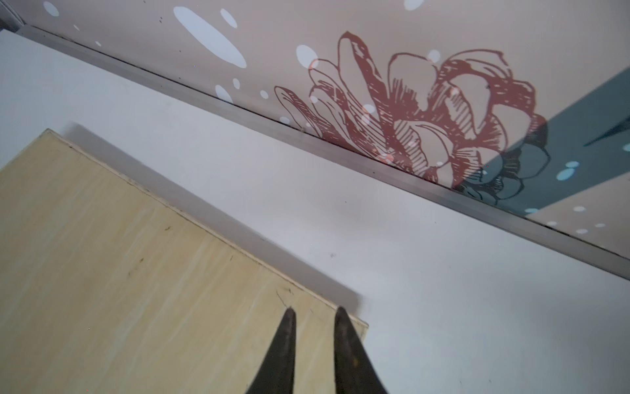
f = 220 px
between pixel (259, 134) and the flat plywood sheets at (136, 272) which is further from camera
pixel (259, 134)

